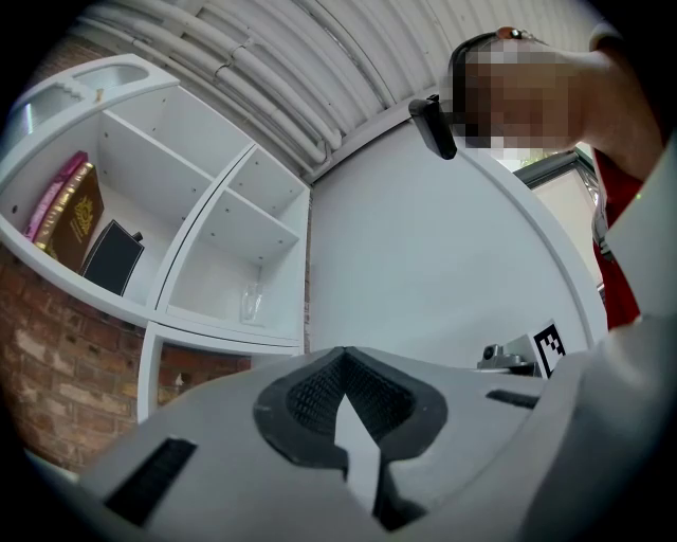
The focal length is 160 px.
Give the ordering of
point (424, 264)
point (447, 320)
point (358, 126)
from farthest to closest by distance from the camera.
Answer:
point (358, 126) > point (424, 264) > point (447, 320)

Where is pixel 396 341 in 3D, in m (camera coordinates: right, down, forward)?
(0.206, 0.259, 0.530)

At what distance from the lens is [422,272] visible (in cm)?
57.2

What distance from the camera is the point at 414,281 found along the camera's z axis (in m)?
0.580

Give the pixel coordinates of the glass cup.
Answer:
[251,302]

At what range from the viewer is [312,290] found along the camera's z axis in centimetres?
87.3

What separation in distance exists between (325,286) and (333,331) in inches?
9.57

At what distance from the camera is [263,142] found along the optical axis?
3.073ft

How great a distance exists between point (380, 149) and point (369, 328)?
128.1 cm

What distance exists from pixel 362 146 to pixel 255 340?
1.635 m

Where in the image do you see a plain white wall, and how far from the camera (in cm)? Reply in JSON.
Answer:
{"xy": [423, 265], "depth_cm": 58.0}

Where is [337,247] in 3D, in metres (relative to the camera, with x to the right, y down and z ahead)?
(-0.006, -0.128, 0.892)

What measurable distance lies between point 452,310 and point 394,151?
1.104 meters

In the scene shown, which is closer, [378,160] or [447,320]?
[447,320]

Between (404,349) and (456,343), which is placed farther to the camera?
(404,349)

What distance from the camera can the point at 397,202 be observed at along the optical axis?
2.531 ft

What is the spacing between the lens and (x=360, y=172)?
108.0 cm

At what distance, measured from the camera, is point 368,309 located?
0.643m

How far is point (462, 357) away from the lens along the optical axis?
38.5cm
